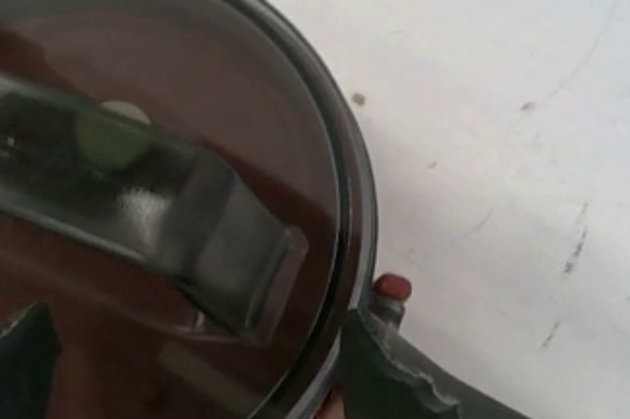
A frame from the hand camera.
To grasp the dark handle at pixel (35, 153), the jaws have to slide left.
Laterally, the lid at pixel (85, 130) lies away from the gripper tips by 1.8 centimetres to the left.
Seen from the camera, the dark handle at pixel (35, 153) lies at a depth of 13.2 centimetres.
